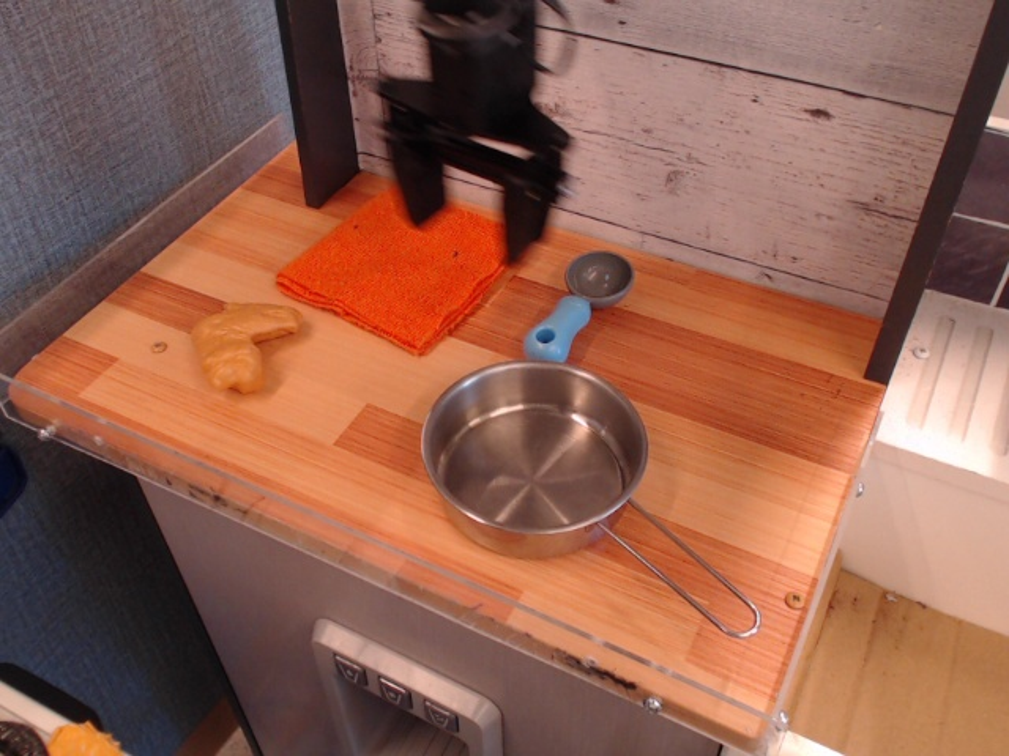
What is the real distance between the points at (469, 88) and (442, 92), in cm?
1.6
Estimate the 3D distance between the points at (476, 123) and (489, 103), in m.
0.010
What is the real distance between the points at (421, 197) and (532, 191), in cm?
7.3
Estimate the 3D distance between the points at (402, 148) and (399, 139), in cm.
0.5
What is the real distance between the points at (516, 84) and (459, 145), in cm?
3.9
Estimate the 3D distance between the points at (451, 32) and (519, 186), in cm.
7.0
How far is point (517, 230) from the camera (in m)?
0.435
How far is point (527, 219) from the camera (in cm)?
42.8
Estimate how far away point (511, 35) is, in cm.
40.4
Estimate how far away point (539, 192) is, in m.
0.425
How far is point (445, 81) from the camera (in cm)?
40.7
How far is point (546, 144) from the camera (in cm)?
40.6
